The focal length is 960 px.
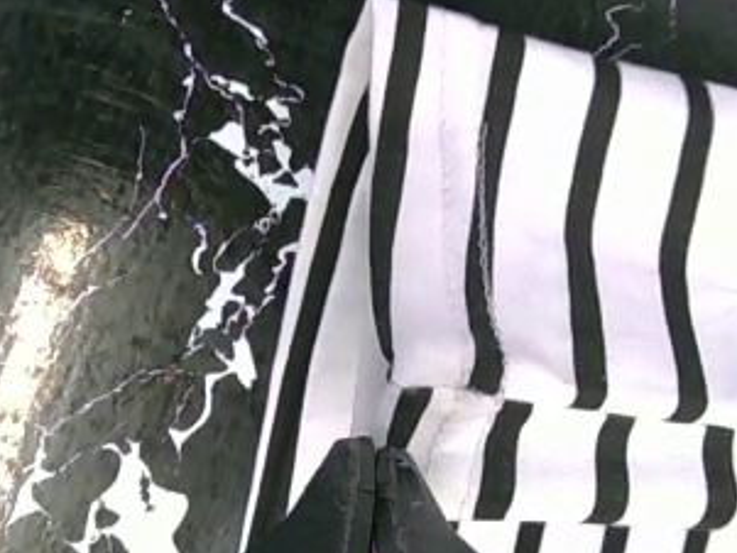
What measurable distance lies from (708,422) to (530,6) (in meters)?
0.088

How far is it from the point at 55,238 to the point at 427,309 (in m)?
0.071

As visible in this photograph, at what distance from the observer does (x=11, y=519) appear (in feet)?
0.612

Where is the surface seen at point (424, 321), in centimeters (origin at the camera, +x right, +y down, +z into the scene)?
(1.0, 0.8, 17.4)

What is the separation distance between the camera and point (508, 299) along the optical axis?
0.177 metres

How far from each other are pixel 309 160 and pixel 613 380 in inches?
2.80

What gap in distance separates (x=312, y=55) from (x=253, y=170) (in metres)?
0.024

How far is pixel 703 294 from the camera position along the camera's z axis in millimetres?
186

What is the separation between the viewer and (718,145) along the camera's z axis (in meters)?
0.185

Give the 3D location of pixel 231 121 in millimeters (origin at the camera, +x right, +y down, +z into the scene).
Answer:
(-26, -29, 183)

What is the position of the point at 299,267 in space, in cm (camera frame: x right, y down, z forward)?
(-1.3, -0.1, 18.2)

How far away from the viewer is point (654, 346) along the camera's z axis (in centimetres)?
18.1

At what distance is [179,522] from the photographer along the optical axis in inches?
7.48

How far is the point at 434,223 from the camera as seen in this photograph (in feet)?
0.581

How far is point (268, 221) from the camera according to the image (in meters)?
0.186

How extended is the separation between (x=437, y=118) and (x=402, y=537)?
0.316 ft

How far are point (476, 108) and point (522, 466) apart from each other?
67 millimetres

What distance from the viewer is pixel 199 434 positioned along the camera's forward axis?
0.189 metres
